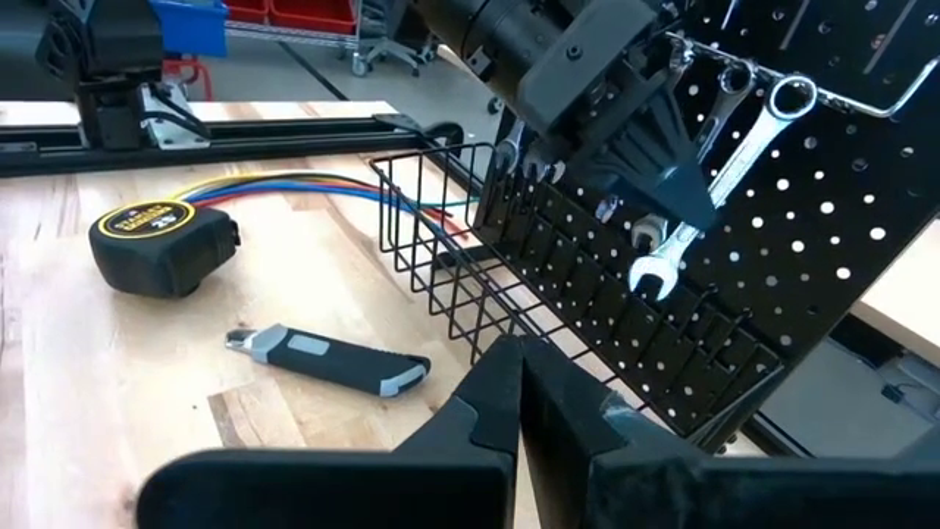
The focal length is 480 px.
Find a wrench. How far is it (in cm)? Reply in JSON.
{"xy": [657, 265], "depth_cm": 31.5}
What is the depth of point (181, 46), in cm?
212.7
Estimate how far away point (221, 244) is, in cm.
38.2
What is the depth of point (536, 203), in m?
0.431
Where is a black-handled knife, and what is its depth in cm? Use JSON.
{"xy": [376, 372], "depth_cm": 33.8}
